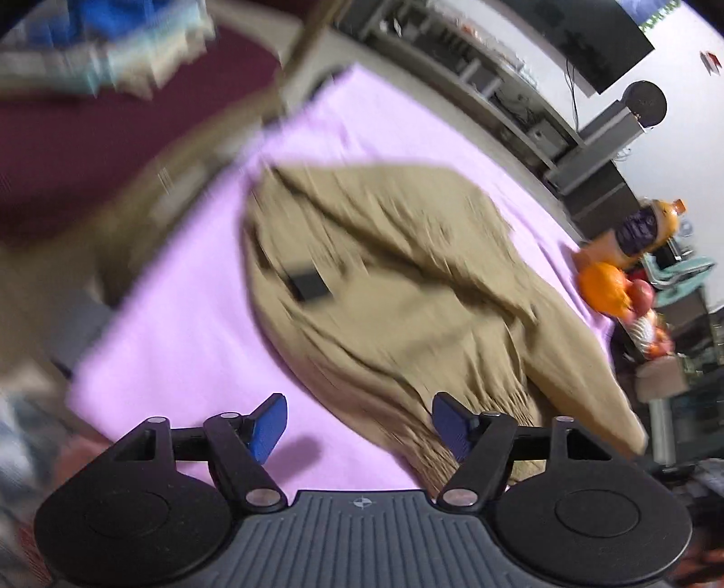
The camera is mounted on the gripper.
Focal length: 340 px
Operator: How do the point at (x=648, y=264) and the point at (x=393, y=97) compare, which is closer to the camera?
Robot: The point at (x=393, y=97).
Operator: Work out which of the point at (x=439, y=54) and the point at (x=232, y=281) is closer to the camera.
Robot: The nearer one is the point at (x=232, y=281).
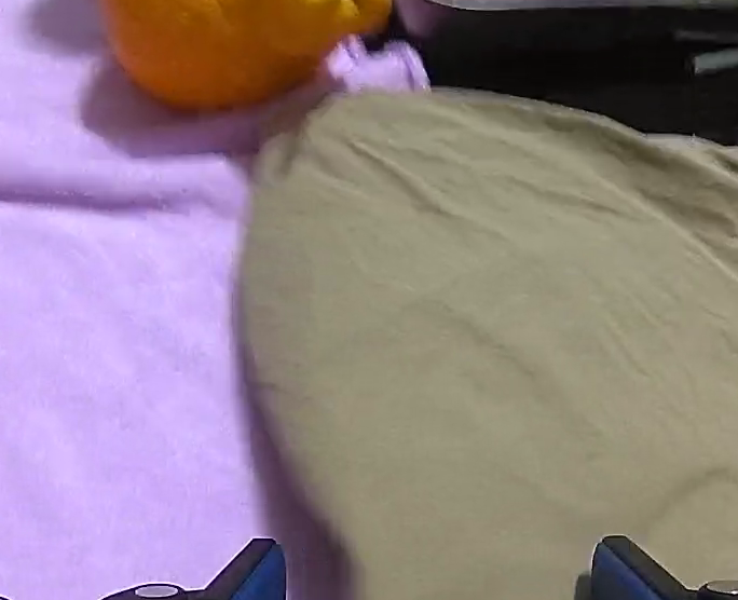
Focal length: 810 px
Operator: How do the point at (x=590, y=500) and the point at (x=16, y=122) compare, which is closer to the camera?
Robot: The point at (x=590, y=500).
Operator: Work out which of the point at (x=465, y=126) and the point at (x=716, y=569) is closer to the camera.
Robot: The nearer one is the point at (x=716, y=569).
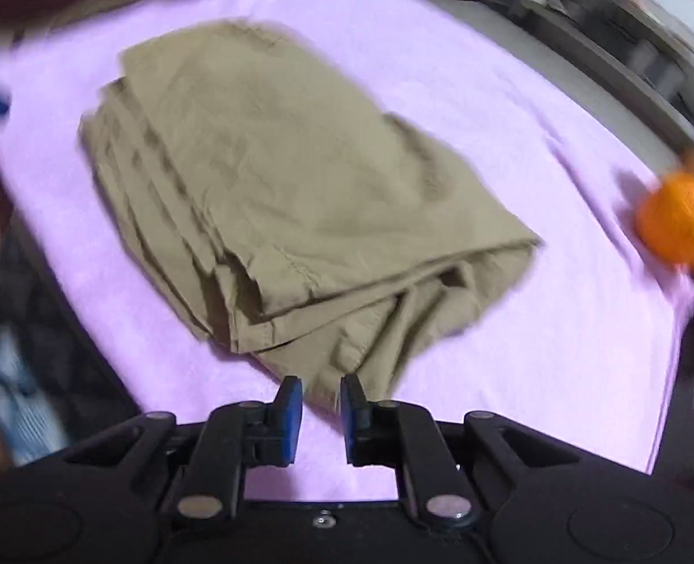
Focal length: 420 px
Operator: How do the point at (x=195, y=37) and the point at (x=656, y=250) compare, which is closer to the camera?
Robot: The point at (x=195, y=37).
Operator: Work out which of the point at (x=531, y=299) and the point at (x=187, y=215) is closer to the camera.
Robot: The nearer one is the point at (x=187, y=215).
